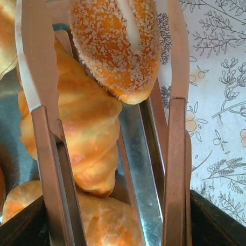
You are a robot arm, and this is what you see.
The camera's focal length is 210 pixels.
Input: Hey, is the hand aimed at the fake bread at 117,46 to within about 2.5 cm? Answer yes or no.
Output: No.
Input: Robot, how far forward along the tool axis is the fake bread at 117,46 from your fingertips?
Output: Looks like 77 mm.
